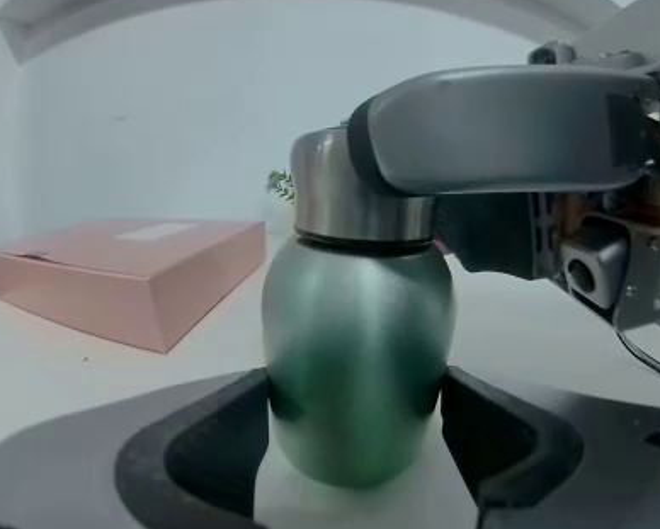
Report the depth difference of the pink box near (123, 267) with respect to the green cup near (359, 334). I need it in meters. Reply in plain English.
It's 0.099 meters deeper.

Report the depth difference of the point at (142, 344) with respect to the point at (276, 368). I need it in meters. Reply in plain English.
It's 0.090 meters deeper.

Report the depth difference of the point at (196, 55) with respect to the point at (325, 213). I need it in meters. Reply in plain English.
It's 0.386 meters deeper.

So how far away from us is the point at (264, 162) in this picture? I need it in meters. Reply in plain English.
Around 0.526 meters.

